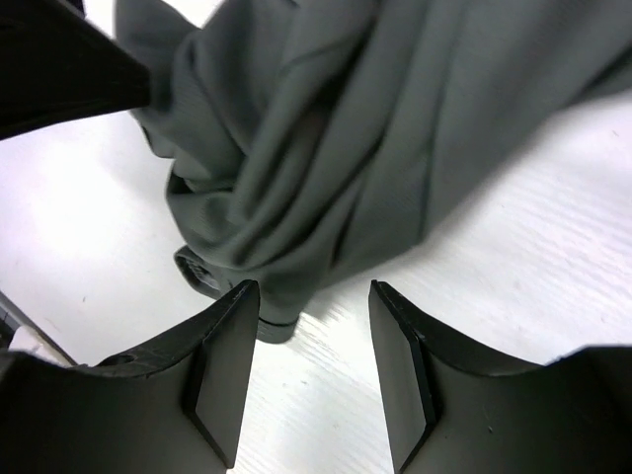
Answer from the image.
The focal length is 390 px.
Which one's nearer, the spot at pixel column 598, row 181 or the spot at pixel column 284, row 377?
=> The spot at pixel column 598, row 181
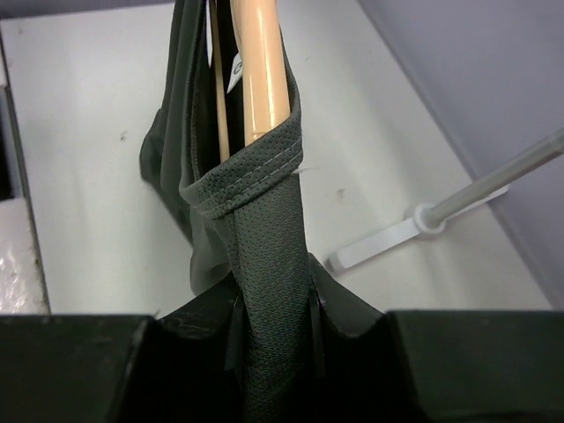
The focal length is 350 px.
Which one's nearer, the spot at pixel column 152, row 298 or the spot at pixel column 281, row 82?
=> The spot at pixel column 281, row 82
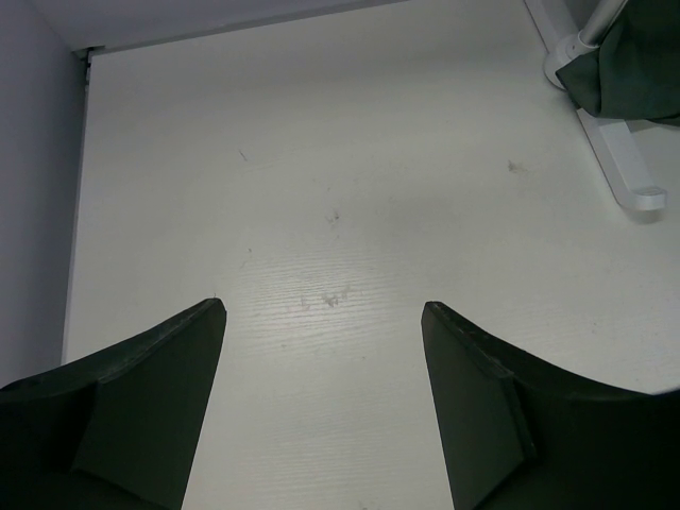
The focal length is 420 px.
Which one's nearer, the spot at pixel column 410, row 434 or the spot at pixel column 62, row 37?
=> The spot at pixel column 410, row 434
